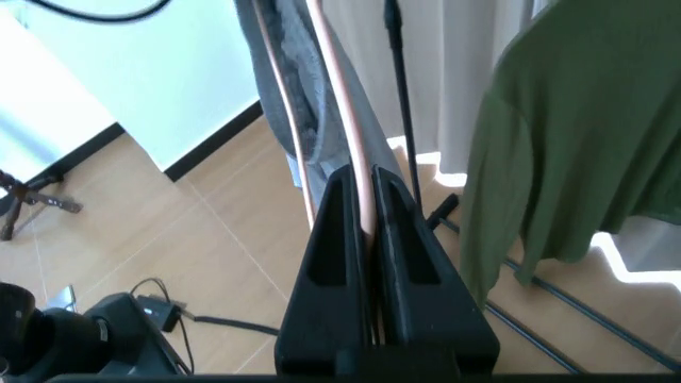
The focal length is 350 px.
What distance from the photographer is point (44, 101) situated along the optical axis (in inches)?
74.13

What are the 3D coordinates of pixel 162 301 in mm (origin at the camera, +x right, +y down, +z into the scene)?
(-671, 415, 1324)

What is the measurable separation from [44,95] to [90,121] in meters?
0.257

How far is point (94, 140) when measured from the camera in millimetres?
2131

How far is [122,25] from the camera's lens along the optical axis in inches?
57.22

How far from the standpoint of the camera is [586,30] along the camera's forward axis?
32.0 cm

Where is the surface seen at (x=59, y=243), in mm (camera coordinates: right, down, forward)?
(-1449, 257, 1790)

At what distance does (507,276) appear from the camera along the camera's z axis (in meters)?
1.028

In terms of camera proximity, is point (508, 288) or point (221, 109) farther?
point (221, 109)

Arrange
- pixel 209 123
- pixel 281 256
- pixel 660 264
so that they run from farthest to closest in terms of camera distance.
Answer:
pixel 209 123 > pixel 281 256 > pixel 660 264

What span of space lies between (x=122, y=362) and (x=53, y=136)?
2.160m

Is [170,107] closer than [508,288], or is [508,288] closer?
[508,288]

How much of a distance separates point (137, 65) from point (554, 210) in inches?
68.25

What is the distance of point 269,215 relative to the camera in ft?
4.729

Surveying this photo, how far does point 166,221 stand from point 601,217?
1.635 metres

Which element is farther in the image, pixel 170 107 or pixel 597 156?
pixel 170 107

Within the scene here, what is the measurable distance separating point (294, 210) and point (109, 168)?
1323mm

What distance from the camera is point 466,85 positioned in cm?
89.2

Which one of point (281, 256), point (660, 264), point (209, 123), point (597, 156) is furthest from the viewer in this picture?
point (209, 123)

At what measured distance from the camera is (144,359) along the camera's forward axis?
1.392 ft

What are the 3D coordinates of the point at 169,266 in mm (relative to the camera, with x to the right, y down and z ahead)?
(-711, 310, 1468)

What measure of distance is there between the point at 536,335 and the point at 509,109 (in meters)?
0.809

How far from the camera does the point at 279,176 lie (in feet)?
5.048
